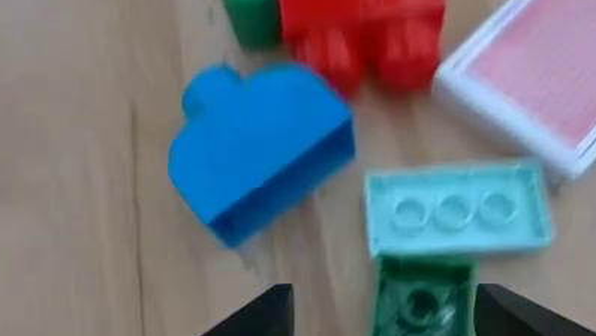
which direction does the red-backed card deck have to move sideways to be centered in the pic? left
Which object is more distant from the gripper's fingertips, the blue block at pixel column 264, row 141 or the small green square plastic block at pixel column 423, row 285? the blue block
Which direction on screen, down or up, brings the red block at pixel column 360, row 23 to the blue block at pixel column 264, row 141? down
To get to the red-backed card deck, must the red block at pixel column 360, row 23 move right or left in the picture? right
